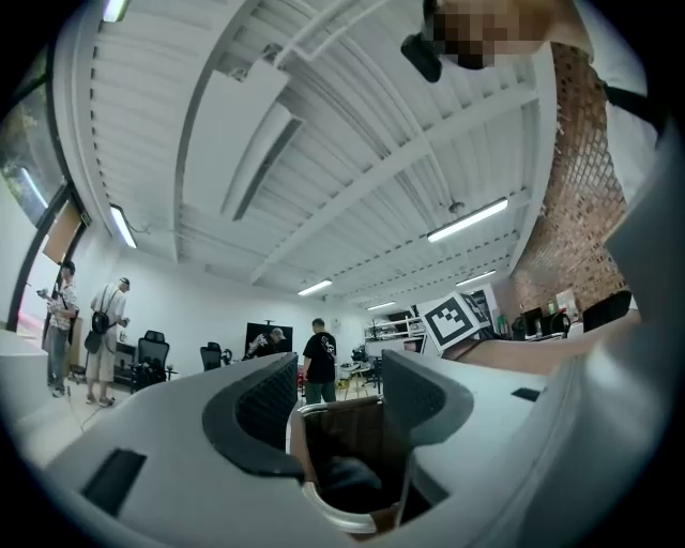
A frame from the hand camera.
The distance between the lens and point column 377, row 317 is 6.01 meters.
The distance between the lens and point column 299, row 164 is 1.52 meters.
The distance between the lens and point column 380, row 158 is 1.51 meters.
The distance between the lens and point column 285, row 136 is 1.02 meters.
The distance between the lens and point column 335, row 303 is 5.74 meters.
